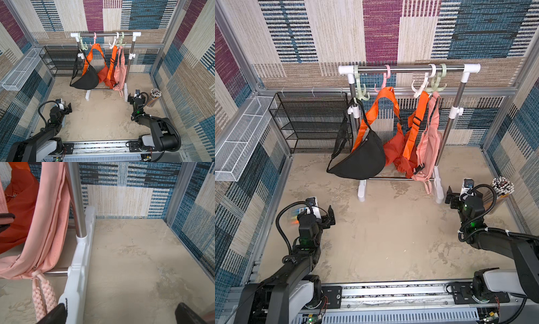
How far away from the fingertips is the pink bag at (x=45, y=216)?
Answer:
171 mm
